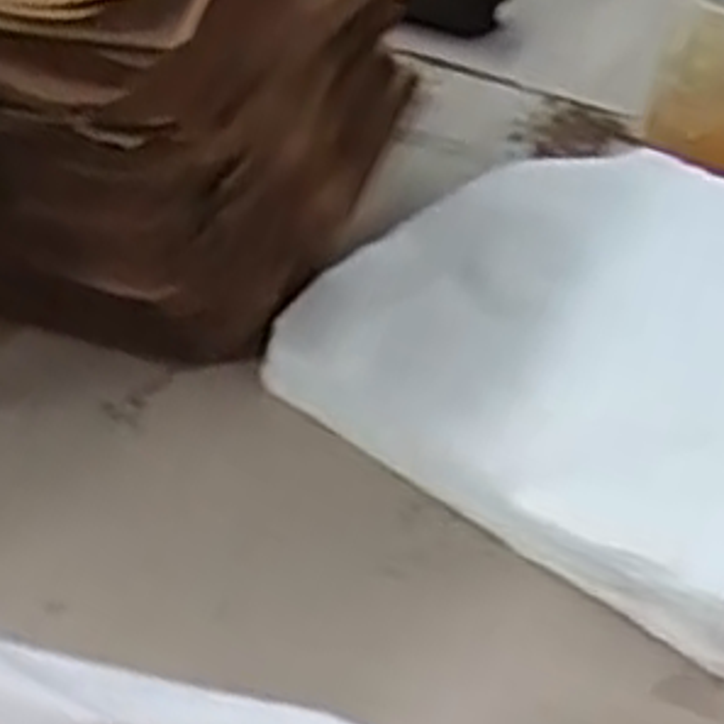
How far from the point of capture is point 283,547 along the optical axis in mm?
543

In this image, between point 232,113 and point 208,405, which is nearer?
point 232,113

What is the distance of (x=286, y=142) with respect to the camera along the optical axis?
60.2cm

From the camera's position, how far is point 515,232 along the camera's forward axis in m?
0.621

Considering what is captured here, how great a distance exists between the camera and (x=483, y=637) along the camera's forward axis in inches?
20.04

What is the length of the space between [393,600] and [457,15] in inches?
15.84

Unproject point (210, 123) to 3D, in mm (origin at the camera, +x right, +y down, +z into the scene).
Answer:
(-54, -85, 529)

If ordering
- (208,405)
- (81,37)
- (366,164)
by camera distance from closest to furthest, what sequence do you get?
(81,37)
(208,405)
(366,164)

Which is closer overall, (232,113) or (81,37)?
(81,37)

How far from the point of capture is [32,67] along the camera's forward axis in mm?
470

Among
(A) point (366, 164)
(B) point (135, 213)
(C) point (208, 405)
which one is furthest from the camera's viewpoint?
(A) point (366, 164)

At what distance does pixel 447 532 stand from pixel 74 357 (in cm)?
18.0

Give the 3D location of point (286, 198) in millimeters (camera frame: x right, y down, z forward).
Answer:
(-31, -67, 613)

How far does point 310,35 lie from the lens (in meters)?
0.596

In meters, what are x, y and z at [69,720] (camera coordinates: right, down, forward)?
(-0.053, 0.064, 0.277)

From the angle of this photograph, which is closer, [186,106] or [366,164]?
[186,106]

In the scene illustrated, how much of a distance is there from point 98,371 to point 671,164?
0.882 feet

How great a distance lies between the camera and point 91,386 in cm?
61.9

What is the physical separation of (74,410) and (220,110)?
0.141 meters

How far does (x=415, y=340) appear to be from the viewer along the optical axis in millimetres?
585

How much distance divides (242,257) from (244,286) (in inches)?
0.53

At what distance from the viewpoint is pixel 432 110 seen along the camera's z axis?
767 mm

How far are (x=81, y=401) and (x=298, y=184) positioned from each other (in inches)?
4.95
